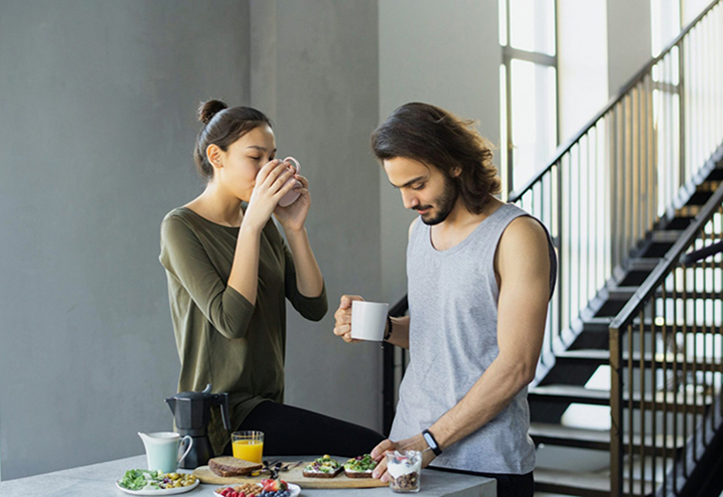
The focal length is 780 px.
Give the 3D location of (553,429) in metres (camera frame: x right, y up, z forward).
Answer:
(1.00, -0.94, 4.05)

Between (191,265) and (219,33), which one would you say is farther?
(219,33)

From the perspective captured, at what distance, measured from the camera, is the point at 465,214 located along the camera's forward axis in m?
1.75

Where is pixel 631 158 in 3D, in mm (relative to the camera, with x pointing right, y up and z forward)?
(1796, 599, 5203)

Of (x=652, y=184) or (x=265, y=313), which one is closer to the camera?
(x=265, y=313)

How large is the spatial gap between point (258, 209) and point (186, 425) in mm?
520

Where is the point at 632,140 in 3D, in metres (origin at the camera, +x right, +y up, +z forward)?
(1.79, 0.71, 5.18)

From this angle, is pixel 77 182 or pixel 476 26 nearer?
pixel 77 182

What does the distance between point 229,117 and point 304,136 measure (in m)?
1.72

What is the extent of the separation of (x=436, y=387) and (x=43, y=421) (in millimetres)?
1737

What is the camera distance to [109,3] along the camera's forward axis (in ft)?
9.93

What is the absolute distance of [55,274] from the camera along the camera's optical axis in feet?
9.30

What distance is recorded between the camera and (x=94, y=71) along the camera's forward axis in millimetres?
2961

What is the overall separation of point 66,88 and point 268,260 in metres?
1.33

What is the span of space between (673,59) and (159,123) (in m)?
5.78

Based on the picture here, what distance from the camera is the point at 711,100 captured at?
744cm

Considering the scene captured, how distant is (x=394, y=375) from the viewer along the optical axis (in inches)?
161

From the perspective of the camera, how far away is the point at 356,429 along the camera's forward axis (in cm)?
191

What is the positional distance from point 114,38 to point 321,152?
3.63 feet

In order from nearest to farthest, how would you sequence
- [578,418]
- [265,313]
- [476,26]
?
[265,313] → [476,26] → [578,418]

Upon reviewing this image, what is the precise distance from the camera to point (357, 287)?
13.0ft

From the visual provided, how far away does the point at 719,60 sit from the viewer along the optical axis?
22.3ft

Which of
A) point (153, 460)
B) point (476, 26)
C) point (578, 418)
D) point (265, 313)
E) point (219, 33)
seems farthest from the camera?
point (578, 418)
